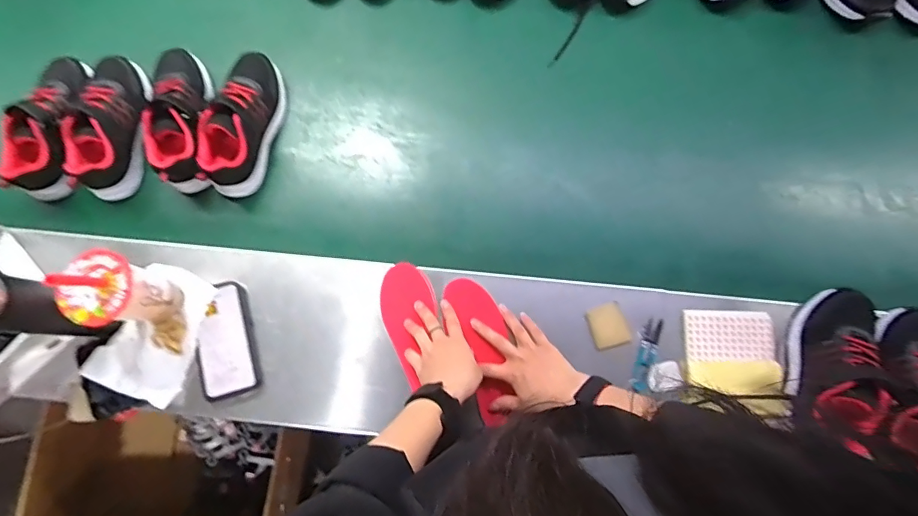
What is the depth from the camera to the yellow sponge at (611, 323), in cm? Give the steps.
Edge pixels: (601, 304), (616, 346)
True size across the line of sight ~ 6.4 cm
Size in the image = sqrt((616 - 601)**2 + (346 - 304)**2) = 45 px
Focal length ~ 470 px
Depth = focal length * true size / size in the image = 470 * 6.4 / 45 = 66.8 cm
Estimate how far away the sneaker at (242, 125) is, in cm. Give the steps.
Edge pixels: (263, 53), (216, 190)
True size across the line of sight ~ 22.5 cm
Size in the image = sqrt((263 - 216)**2 + (190 - 53)**2) = 145 px
Depth = focal length * true size / size in the image = 470 * 22.5 / 145 = 72.9 cm
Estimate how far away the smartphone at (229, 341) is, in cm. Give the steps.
Edge pixels: (214, 284), (235, 396)
True size across the line of sight ~ 16.3 cm
Size in the image = sqrt((235 - 214)**2 + (396 - 284)**2) = 114 px
Depth = focal length * true size / size in the image = 470 * 16.3 / 114 = 67.2 cm
